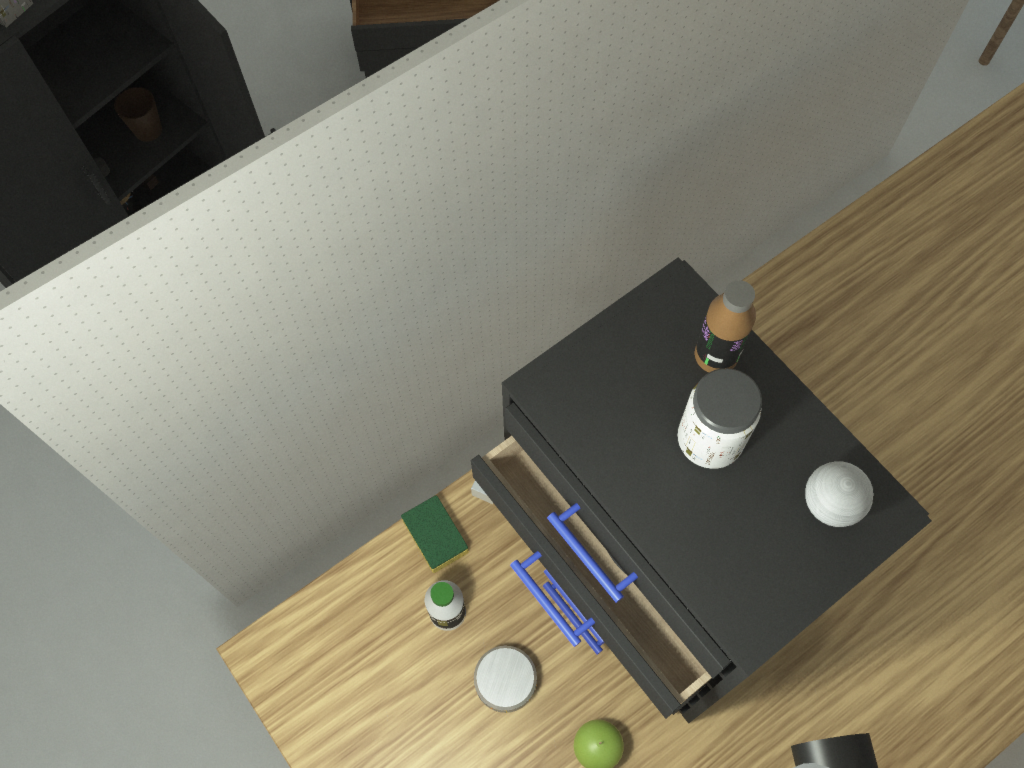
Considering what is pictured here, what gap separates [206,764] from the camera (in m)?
2.137

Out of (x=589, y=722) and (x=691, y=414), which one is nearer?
(x=691, y=414)

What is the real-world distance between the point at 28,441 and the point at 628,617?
5.515 ft

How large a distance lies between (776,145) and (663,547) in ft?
4.168

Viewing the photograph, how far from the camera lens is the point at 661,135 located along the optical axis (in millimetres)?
1786

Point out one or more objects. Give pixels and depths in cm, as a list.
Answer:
- bottle [726,327]: 110.3 cm
- jar [719,418]: 105.6 cm

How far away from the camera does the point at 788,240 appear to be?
8.517 feet

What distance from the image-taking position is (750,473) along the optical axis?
1.153 m

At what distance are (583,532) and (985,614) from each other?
24.93 inches

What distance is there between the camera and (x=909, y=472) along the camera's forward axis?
1.598m

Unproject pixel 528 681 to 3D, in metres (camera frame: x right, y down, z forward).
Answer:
(0.022, 0.398, 1.450)

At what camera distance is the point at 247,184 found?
1.212m

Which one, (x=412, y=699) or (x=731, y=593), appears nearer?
(x=731, y=593)

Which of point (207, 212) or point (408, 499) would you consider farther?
point (408, 499)

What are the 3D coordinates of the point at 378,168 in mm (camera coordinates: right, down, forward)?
(-166, -268, 1348)

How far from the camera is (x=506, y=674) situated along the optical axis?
1.454m

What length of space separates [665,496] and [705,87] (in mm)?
865

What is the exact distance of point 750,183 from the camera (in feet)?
7.310
